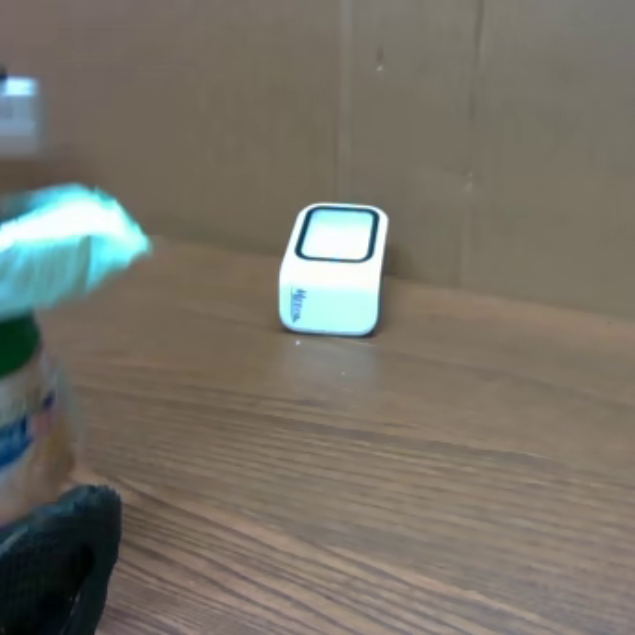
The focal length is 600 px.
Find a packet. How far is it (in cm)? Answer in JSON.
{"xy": [24, 265], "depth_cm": 20.1}
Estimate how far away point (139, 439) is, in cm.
40.1
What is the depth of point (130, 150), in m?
0.757
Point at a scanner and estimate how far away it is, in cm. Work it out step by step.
Location: (334, 271)
Edge pixels: (280, 265), (382, 273)
Apparent size = sqrt((382 - 280)^2 + (273 - 265)^2) = 102 px
True size ≈ 9.1 cm
Depth = focal length * true size / apparent size = 600 * 9.1 / 102 = 53.5 cm
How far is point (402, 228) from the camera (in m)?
0.661
